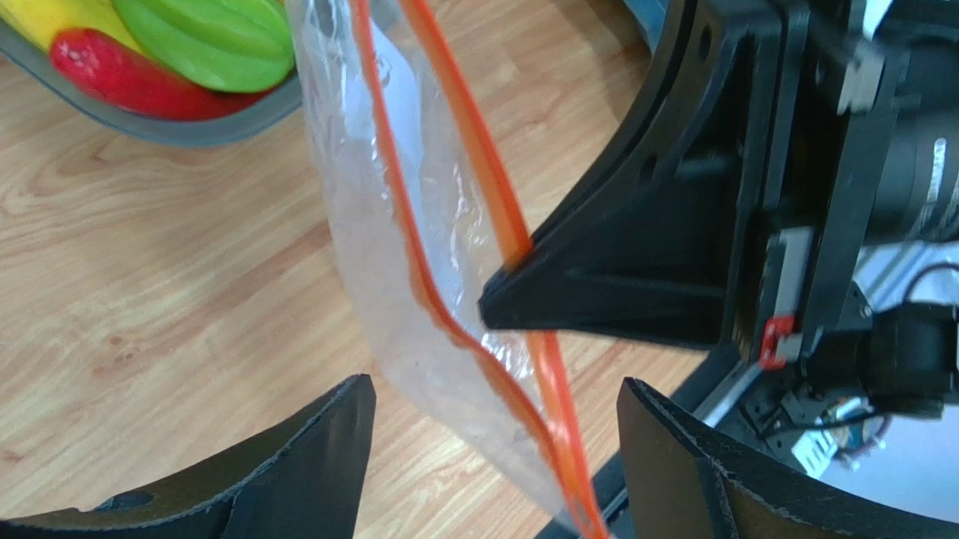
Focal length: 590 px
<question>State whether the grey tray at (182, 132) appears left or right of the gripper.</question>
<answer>Left, judging by the image.</answer>
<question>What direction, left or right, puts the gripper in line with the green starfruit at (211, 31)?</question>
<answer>I'd say left.</answer>
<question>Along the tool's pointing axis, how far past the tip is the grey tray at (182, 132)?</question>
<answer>Approximately 180 mm.</answer>
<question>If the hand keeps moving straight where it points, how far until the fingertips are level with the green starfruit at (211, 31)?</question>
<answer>212 mm forward.</answer>
